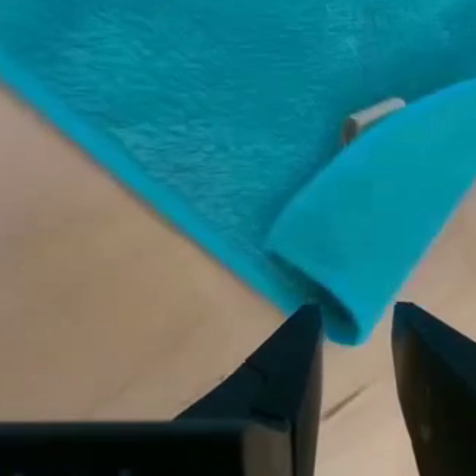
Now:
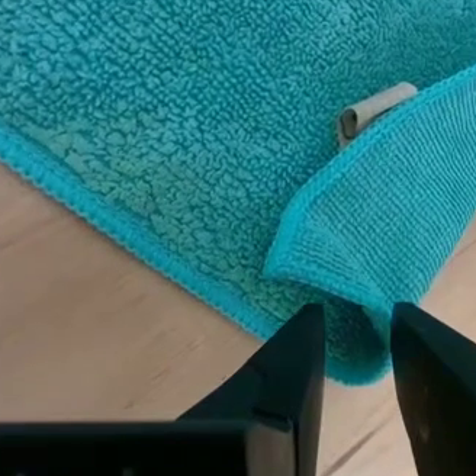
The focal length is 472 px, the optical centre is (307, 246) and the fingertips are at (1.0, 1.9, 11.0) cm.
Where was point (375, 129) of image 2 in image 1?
[373, 139]
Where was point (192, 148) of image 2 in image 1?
[229, 149]
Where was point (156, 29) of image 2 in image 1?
[206, 54]
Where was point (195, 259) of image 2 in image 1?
[228, 236]
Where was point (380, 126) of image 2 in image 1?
[377, 137]
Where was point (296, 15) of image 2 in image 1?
[314, 44]
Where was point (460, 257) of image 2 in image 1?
[438, 248]
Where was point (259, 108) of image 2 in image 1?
[281, 117]
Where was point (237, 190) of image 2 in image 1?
[261, 183]
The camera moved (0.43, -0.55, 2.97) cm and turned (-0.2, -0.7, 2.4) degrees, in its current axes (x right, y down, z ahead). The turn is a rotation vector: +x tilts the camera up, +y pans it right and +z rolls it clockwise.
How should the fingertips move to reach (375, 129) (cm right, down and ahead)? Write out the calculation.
Match in image 1: (373, 139)
Lens distortion: small
With the camera's turn undone = (373, 139) rotated by (0.2, 0.7, -2.4) degrees = (374, 134)
Parallax in y = 134 - 129 = 5 px, too small to triangulate
Estimated depth ~ 13.1 cm
Right of the camera = (x - centre x) * depth / focal length = (375 - 307) * 13.1 / 472 = 1.9 cm
Down from the camera = (y - centre y) * depth / focal length = (129 - 246) * 13.1 / 472 = -3.2 cm
Offset = (right, down, depth) - fingertips = (1.9, -3.2, 13.1) - (1.0, 1.9, 11.0) = (0.9, -5.1, 2.1) cm
Between the fingers? no
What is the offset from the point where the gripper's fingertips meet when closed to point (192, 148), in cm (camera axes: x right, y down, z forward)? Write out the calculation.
Match in image 1: (229, 149)
Lens distortion: small
With the camera's turn undone = (229, 149) rotated by (0.2, 0.7, -2.4) degrees = (231, 151)
Parallax in x = 231 - 192 = 39 px
Pixels from centre = 231 - 307 = -76 px
Depth = (focal length * move right - pixels from centre * move ahead) / parallax = (472 * 0.43 - (-76) * 2.97) / 39 = (202.96 - (-225.72)) / 39 = 428.68 / 39 = 11.0 cm
Right of the camera = (x - centre x) * depth / focal length = (192 - 307) * 11.0 / 472 = -2.7 cm
Down from the camera = (y - centre y) * depth / focal length = (148 - 246) * 11.0 / 472 = -2.3 cm
Offset = (right, down, depth) - fingertips = (-2.7, -2.3, 11.0) - (1.0, 1.9, 11.0) = (-3.7, -4.2, 0.0) cm
Between the fingers? no
